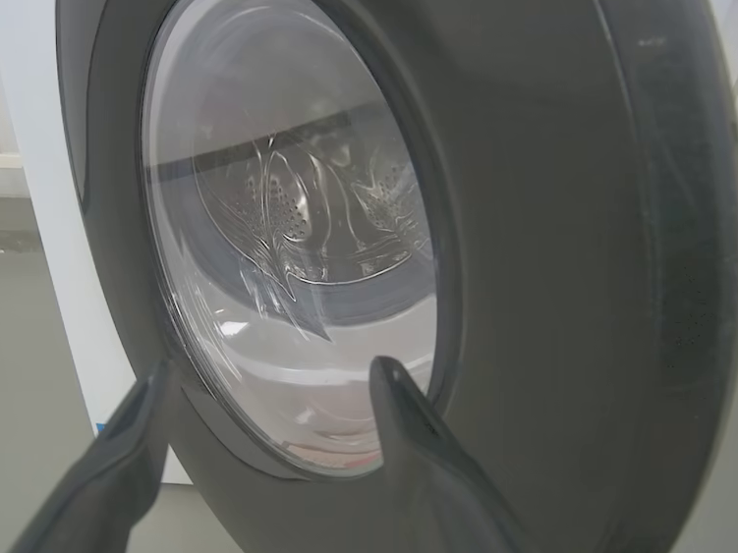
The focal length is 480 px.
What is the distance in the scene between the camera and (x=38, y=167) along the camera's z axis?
400mm

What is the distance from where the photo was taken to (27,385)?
0.765 meters

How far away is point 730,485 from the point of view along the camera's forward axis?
78.3 centimetres

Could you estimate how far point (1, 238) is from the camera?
3.734 ft

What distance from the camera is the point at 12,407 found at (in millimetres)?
719

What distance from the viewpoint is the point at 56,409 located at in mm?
728

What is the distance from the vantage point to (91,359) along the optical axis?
0.508 m

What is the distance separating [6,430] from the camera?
0.674 m

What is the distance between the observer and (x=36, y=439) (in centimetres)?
66.9
